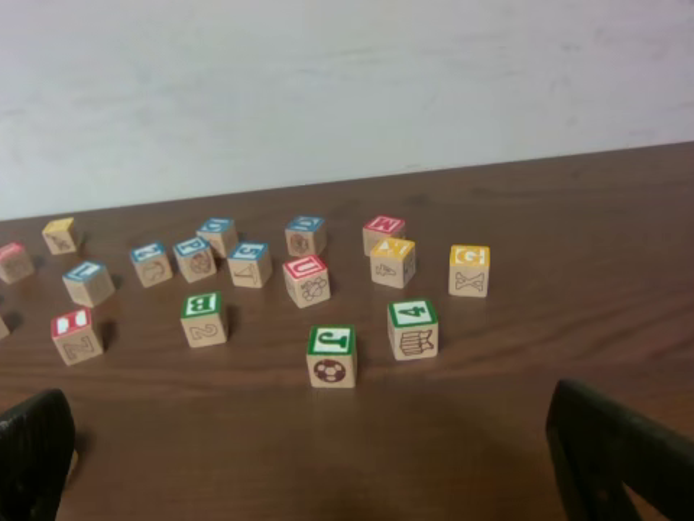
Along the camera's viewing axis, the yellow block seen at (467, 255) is 15 inches out.
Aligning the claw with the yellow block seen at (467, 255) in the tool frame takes 5 inches to the right and 3 inches down.
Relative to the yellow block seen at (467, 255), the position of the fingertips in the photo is lower.
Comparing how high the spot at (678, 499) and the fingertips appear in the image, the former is lower.
